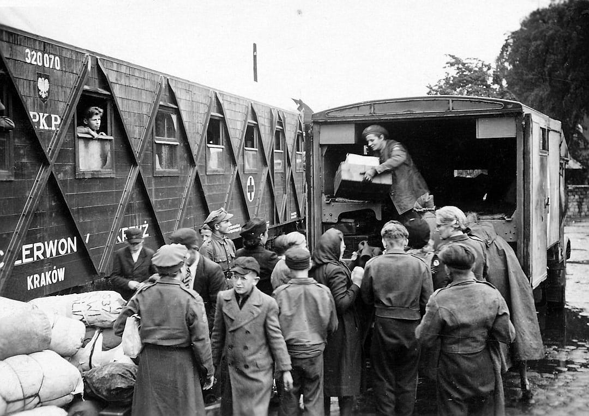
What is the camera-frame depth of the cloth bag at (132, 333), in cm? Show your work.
Edges: (128, 316), (132, 359)
Real span across the view ≈ 27.1 cm
Span in pixels = √((132 − 128)² + (359 − 316)²) = 43 px
Focal length ≈ 570 px
Depth = focal length × real span ÷ span in pixels = 570 × 27.1 ÷ 43 = 359.2 cm
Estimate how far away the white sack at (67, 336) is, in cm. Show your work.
Edges: (71, 318), (63, 356)
Real span across the view ≈ 28.9 cm
Span in pixels = √((71 − 63)² + (356 − 318)²) = 39 px
Depth = focal length × real span ÷ span in pixels = 570 × 28.9 ÷ 39 = 422.4 cm
